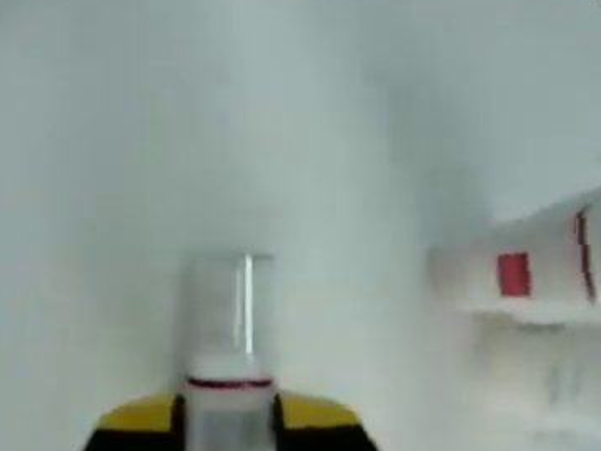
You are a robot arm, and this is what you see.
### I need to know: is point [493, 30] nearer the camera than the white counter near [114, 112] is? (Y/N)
N.

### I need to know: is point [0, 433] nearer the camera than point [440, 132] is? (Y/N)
Y.

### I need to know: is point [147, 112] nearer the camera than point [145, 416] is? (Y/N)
N.

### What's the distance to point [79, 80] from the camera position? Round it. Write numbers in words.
Thirteen centimetres.

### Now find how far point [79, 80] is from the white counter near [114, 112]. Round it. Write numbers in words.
Three centimetres.

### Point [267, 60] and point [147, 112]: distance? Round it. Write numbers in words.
Six centimetres.

